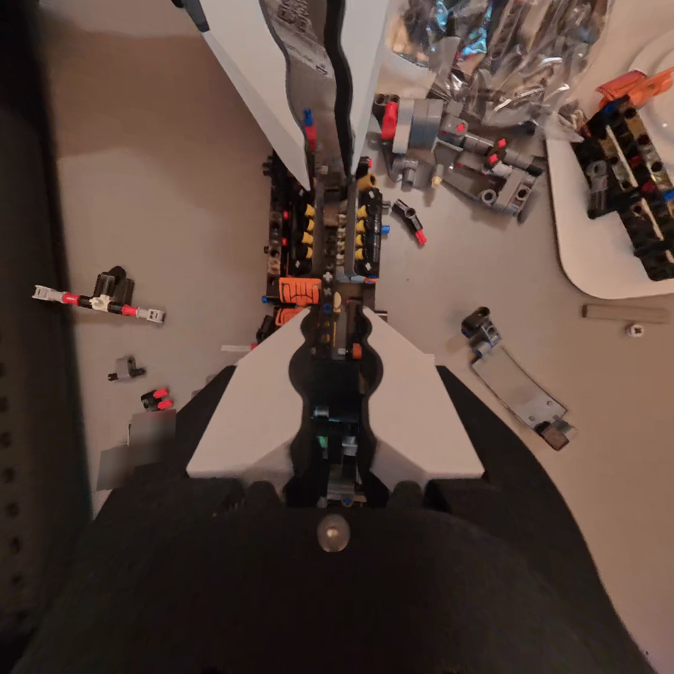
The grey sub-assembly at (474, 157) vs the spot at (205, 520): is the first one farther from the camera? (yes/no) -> Yes
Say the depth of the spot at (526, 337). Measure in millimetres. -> It's 181 millimetres away.
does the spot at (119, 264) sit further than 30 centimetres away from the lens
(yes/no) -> No
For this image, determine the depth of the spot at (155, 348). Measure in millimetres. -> Looks like 196 millimetres.
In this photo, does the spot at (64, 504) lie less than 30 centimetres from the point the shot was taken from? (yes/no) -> Yes
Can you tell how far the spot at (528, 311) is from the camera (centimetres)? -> Around 18.1 centimetres.
